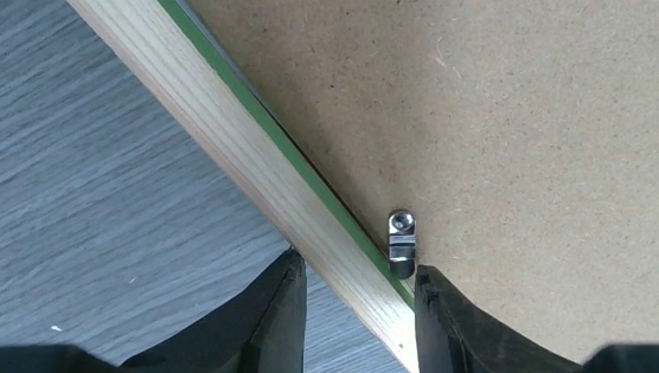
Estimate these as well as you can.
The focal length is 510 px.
* **dist the surface at x=300, y=257 to the surface at x=378, y=358:** 74 millimeters
* **lens-to-surface at x=300, y=257 distance:** 141 millimeters
* **distance from the surface at x=120, y=258 to the surface at x=218, y=51:** 80 millimeters
* **the surface at x=196, y=218 camera distance:** 157 millimeters
* **distance from camera to the surface at x=378, y=358:** 193 millimeters
* **the surface at x=120, y=258 depth (from camera):** 165 millimeters
